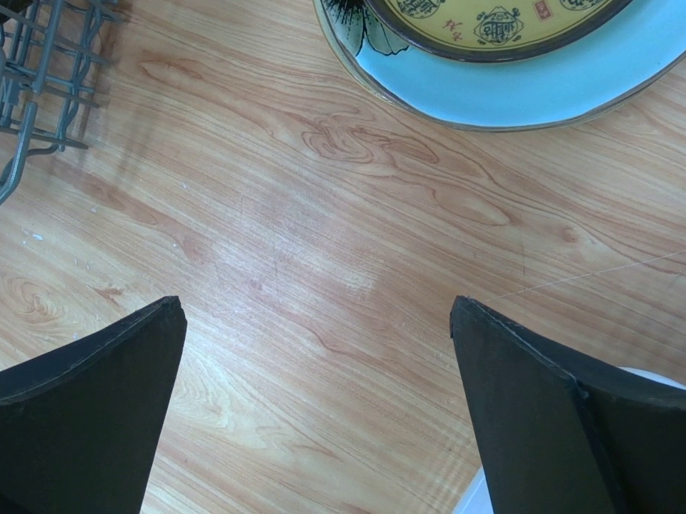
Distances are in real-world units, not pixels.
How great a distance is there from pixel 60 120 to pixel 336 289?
0.229 metres

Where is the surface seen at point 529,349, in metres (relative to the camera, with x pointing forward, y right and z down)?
(0.099, 0.039, 0.019)

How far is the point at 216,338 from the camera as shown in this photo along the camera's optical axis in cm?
30.1

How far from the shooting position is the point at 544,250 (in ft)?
0.843

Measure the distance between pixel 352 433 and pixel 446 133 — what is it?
0.188 m

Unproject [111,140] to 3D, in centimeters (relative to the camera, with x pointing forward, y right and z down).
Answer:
(31.0, -16.0, -8.1)

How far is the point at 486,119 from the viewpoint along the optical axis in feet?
0.740

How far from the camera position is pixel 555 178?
25.4 centimetres

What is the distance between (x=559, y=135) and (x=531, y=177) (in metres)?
0.026

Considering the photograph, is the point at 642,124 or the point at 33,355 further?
the point at 33,355

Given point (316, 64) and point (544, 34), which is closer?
point (544, 34)

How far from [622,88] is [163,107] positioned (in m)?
0.262

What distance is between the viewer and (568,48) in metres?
0.218

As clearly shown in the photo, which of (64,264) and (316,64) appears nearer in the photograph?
(316,64)

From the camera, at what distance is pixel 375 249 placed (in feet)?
0.906

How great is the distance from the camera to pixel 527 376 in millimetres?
95

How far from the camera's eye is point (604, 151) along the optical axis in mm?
248

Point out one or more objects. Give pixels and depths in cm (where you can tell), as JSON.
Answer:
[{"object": "yellow plate", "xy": [489, 16]}, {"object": "pale green plate", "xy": [554, 91], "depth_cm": 22.1}]
